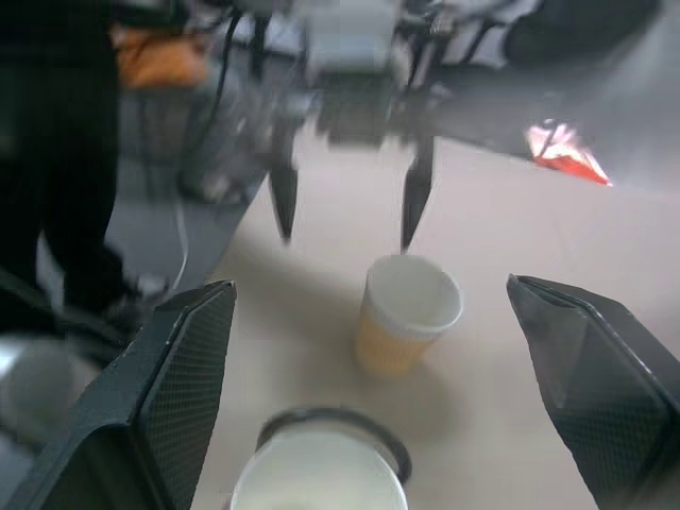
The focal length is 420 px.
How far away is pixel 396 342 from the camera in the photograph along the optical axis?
0.30m

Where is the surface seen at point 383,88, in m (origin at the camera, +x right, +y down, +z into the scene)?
(0.026, -0.089, 0.225)

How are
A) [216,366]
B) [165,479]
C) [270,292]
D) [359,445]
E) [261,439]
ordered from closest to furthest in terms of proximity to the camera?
[165,479] → [216,366] → [359,445] → [261,439] → [270,292]

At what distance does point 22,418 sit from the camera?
337 millimetres

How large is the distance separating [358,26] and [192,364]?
0.607 ft

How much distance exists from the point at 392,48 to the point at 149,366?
7.96 inches

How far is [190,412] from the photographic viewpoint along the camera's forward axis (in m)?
0.07

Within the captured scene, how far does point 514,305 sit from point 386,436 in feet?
0.76

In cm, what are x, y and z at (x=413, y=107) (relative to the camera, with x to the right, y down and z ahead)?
(4.5, -8.5, 24.0)

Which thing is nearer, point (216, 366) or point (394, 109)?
point (216, 366)

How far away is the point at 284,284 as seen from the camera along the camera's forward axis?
1.265 ft

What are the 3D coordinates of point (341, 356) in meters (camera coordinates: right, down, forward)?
(0.006, 0.082, 0.342)

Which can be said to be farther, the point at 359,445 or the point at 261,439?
the point at 261,439

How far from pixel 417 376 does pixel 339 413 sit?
0.08m

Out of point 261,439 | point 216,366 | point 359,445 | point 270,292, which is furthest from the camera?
point 270,292

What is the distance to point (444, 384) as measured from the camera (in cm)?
34.2

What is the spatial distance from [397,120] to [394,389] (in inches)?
8.03

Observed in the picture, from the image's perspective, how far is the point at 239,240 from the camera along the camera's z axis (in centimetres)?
41.5

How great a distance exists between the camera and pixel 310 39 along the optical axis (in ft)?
0.68

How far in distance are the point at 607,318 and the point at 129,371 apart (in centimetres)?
7.7

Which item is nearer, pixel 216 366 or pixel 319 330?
pixel 216 366

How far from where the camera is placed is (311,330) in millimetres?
354

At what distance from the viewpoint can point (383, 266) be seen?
31.4cm
